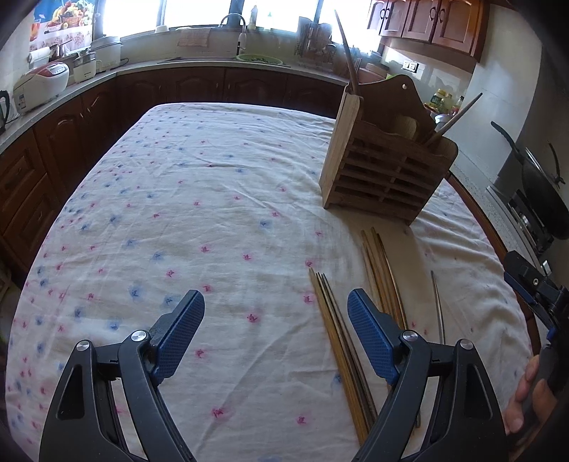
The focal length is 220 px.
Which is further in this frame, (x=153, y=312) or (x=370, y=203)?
(x=370, y=203)

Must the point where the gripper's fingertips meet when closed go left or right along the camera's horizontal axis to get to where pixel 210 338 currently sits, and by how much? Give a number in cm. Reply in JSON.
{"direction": "left", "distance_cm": 4.5}

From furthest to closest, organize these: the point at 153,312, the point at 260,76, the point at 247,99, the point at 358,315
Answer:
the point at 247,99
the point at 260,76
the point at 153,312
the point at 358,315

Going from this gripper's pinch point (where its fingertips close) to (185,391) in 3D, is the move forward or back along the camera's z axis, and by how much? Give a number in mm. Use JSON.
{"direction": "back", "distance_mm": 20}

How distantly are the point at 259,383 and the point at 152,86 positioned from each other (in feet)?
4.724

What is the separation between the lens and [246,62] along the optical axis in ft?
3.088

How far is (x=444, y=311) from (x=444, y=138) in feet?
0.692

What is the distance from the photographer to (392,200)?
24.8 cm

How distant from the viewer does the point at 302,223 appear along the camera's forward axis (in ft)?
0.771

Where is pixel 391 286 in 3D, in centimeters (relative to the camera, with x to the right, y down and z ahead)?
(12.0, 5.4, 19.7)

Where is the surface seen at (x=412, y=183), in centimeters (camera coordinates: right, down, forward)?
(16.7, -6.0, 22.1)

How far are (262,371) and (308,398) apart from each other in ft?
0.129

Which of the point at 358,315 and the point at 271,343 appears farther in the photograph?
the point at 271,343

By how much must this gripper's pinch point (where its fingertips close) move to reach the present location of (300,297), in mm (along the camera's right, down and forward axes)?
(22, 19, 46)

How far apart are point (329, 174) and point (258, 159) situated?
111 millimetres

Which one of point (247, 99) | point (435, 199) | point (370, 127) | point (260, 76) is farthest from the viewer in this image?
point (247, 99)

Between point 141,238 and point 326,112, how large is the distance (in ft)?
4.325

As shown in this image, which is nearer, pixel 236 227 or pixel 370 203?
pixel 236 227

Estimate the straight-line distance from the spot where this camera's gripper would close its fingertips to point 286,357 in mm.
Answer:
57

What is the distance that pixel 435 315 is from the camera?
18.0cm

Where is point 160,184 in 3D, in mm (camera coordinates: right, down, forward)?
(-138, -59, 239)

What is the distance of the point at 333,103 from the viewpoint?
1.131m

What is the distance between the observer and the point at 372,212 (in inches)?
10.73

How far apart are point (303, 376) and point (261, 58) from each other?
1.497 metres

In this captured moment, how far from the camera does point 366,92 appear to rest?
200mm

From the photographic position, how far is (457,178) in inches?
16.67

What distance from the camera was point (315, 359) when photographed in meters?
0.143
